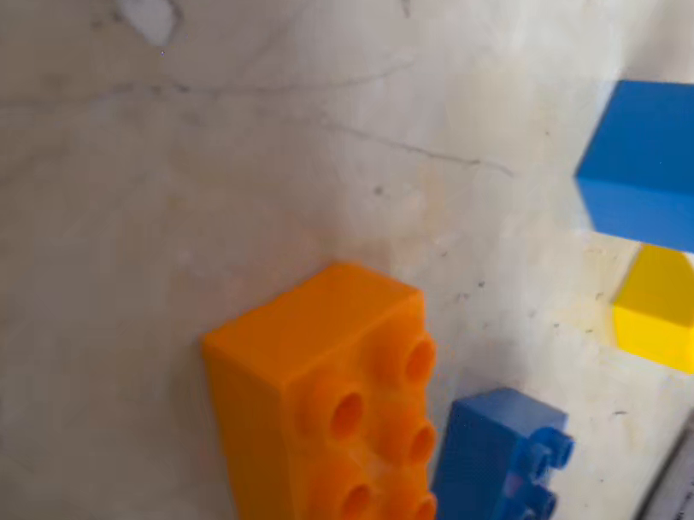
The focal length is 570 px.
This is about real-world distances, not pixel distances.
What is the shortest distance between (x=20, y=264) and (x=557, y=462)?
0.452 feet

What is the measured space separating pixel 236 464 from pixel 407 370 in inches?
1.27

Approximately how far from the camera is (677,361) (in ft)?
0.757

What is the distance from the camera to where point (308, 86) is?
0.093 m

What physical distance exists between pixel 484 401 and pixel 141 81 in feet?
0.386

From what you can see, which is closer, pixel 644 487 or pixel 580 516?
pixel 580 516

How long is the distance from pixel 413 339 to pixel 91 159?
53 millimetres

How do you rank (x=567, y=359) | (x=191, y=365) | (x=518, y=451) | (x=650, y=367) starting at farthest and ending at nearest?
(x=650, y=367)
(x=567, y=359)
(x=518, y=451)
(x=191, y=365)

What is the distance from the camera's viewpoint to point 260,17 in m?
0.084

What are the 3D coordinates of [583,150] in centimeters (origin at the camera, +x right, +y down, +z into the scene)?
(6.9, -2.9, 17.5)

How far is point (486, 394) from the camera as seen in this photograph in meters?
0.162

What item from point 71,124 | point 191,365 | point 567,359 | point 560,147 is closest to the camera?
point 71,124

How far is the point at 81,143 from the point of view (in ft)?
0.227

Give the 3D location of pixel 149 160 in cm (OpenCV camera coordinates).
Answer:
(-2.6, -1.2, 7.6)

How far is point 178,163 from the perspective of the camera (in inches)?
3.11

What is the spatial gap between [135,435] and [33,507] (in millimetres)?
16

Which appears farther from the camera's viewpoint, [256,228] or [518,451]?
[518,451]

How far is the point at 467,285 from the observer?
0.474ft

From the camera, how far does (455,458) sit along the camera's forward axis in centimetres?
15.0

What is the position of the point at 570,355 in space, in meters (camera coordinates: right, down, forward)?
(0.080, 0.033, 0.211)

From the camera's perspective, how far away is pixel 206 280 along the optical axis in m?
0.087

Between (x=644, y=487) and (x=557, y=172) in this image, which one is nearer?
(x=557, y=172)

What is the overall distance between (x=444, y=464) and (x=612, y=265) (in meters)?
0.109
